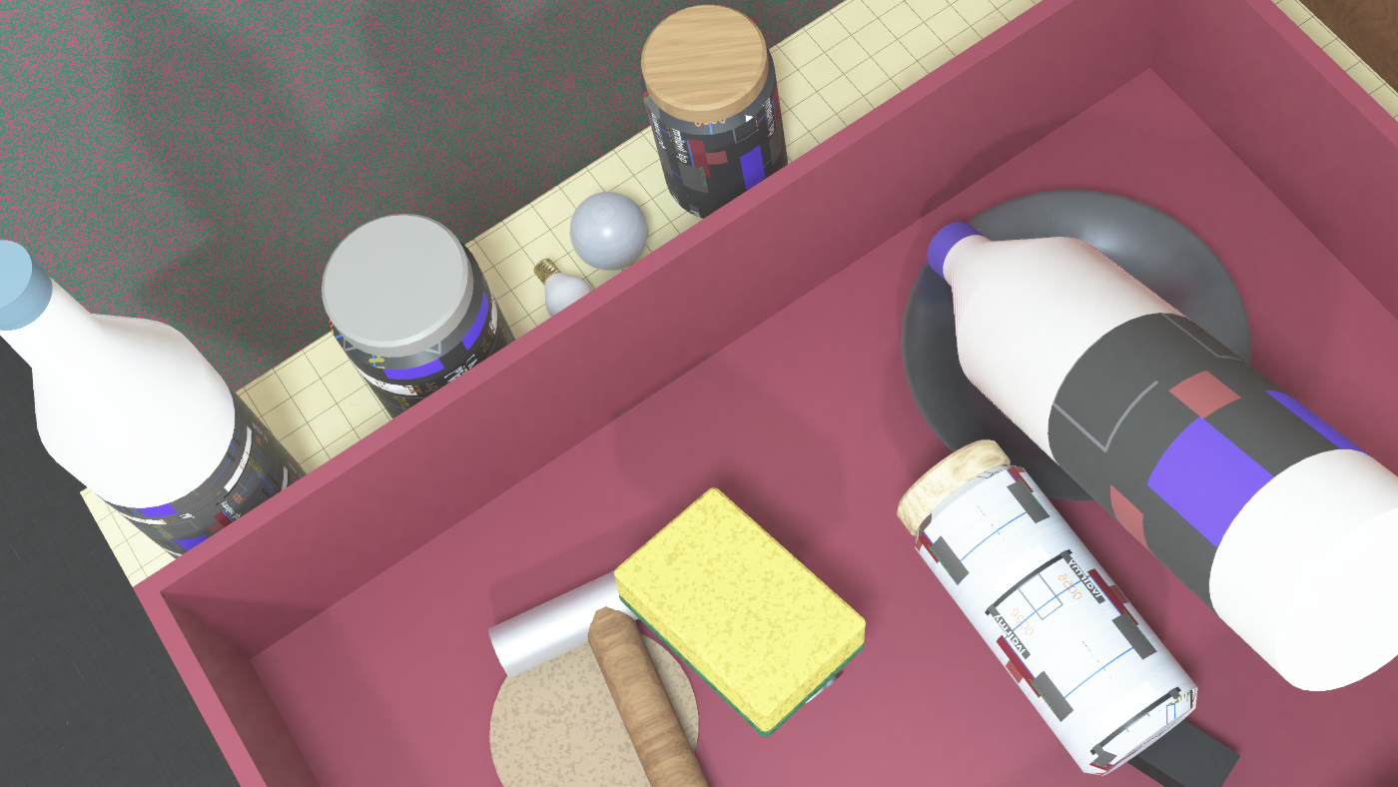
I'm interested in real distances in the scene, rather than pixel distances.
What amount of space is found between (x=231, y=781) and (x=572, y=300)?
908 mm

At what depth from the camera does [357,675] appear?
903 millimetres

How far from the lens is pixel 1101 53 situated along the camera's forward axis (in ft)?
3.08

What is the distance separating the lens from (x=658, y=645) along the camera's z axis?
0.89 m

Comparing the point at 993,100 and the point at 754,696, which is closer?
the point at 754,696

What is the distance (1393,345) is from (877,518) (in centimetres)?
27.8

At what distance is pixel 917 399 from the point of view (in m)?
0.90

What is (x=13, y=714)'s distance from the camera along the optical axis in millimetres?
1721

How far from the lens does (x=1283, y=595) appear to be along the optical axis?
2.198 feet

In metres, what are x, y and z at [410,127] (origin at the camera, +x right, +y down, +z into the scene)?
(-0.203, -0.188, 1.258)

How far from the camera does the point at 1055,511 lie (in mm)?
818

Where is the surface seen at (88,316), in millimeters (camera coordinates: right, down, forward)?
(-245, -31, 715)

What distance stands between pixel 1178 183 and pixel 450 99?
1.759 feet

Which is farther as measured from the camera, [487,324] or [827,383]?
[827,383]

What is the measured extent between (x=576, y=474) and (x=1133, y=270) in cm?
31.1

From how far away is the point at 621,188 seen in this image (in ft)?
3.29

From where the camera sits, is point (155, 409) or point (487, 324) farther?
point (487, 324)
